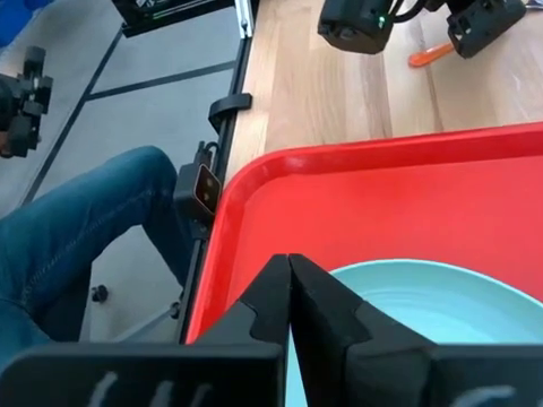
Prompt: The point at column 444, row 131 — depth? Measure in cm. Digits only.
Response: 36.1

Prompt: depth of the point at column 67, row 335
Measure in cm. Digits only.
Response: 56.7

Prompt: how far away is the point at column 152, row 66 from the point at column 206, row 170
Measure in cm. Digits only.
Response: 216.3

